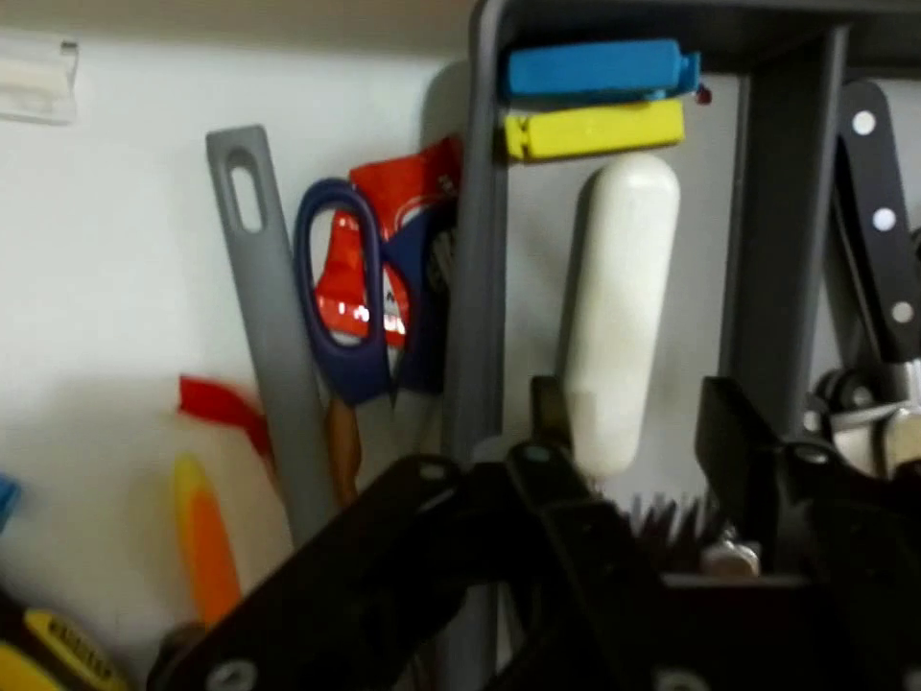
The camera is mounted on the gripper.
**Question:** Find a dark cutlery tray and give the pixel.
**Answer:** (x=473, y=318)

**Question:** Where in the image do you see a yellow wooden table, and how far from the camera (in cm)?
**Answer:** can't see any yellow wooden table

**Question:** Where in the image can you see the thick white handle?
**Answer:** (x=625, y=289)

